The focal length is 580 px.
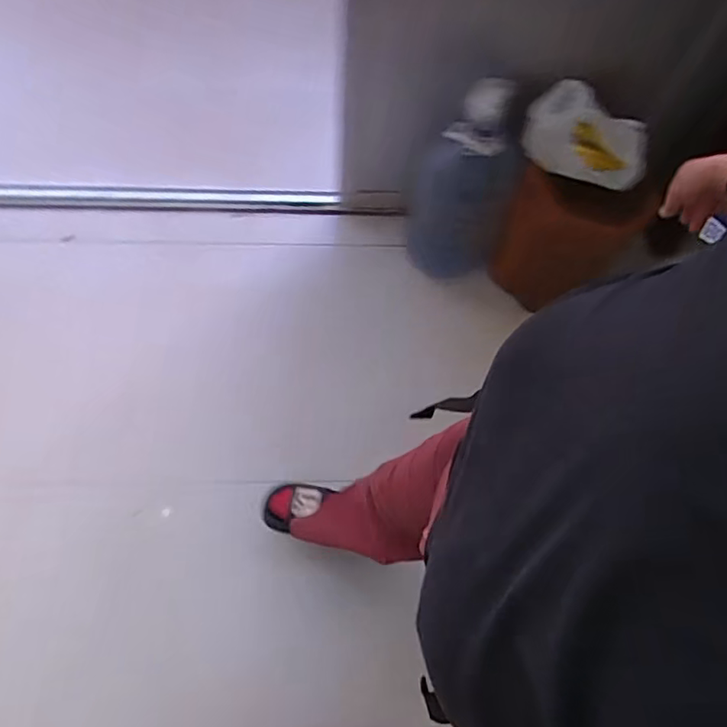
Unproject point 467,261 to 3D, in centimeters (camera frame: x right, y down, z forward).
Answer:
(23.7, -23.2, 132.4)

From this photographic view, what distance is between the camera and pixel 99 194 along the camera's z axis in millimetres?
1446

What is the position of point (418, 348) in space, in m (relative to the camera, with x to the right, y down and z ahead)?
(0.145, -0.039, 1.526)

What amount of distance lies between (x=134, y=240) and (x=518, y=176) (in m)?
0.924

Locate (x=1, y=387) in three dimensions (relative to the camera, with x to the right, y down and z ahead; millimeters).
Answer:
(-974, 65, 1565)

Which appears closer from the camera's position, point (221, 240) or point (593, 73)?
point (593, 73)

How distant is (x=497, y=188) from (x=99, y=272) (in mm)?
992

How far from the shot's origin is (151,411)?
63.93 inches

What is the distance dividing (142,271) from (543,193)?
98.4 cm

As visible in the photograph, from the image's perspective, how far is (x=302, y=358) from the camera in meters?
1.625

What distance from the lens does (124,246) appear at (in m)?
1.445

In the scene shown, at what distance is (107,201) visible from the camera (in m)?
1.437

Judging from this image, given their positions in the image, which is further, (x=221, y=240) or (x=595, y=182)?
(x=221, y=240)

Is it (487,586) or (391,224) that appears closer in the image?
(487,586)

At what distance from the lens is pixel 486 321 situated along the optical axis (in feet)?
4.646

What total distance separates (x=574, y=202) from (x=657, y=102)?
0.755 ft

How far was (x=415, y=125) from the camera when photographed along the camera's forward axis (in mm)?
1447

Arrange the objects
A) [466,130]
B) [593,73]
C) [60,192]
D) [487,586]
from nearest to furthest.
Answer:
1. [487,586]
2. [466,130]
3. [593,73]
4. [60,192]

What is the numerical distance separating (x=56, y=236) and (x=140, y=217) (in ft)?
0.662

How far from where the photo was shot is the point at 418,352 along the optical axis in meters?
1.527

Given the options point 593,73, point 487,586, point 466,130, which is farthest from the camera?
point 593,73

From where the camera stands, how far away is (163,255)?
1.468 m

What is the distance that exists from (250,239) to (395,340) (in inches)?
17.88
